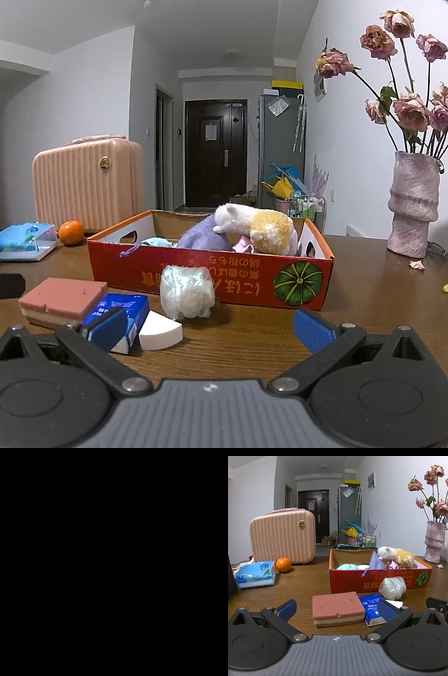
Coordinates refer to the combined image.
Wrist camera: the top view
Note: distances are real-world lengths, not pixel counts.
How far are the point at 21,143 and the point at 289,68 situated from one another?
401.8cm

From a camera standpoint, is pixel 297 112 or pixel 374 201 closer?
pixel 374 201

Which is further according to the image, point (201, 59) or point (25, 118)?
point (201, 59)

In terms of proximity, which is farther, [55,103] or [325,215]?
[55,103]

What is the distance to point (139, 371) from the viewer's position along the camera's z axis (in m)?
0.189

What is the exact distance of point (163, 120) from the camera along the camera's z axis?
3.871m

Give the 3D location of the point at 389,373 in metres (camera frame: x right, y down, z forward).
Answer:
(0.046, 0.039, 0.050)

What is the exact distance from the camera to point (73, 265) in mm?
410

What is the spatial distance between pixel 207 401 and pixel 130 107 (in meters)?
3.073

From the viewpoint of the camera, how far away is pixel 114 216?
1.838ft

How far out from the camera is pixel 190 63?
381.6cm

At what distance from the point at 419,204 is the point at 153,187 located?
11.245 ft

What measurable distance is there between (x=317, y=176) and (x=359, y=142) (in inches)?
38.51

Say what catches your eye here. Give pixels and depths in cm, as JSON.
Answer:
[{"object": "red cardboard box", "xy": [245, 281], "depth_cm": 29.6}, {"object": "plush toy", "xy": [256, 227], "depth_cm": 32.8}]

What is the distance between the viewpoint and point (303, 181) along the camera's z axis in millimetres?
2941

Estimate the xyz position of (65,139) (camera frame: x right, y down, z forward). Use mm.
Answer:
(-1962, -1120, 2664)

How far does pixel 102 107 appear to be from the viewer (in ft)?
8.342

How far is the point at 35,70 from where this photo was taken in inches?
89.60
